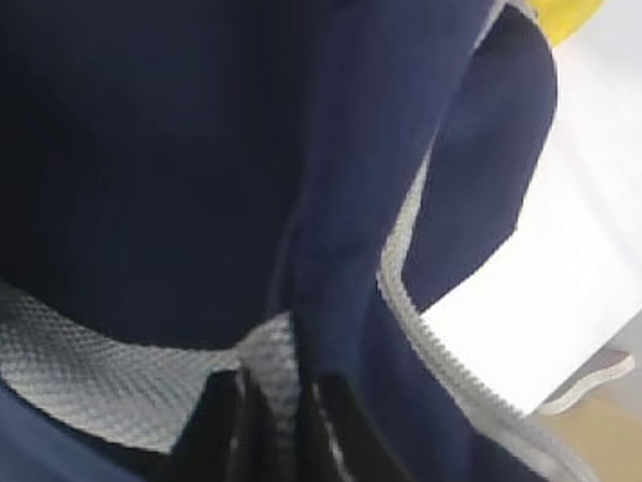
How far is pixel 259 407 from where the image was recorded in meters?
0.113

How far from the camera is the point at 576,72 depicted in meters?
0.445

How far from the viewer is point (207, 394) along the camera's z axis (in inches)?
4.27

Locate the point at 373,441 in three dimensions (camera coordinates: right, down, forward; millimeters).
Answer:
(6, 22, 98)

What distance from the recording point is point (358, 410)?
0.106 meters

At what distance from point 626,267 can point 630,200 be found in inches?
1.36

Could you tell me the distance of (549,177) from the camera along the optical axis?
43.4 centimetres

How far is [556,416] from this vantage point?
1673 millimetres

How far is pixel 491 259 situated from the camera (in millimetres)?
409

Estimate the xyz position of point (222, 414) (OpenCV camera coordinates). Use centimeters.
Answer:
(-1.1, 2.0, 10.3)

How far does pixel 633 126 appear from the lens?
1.553 feet

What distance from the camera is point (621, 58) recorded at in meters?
0.466

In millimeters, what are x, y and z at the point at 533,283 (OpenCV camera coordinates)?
(100, 20, 427)
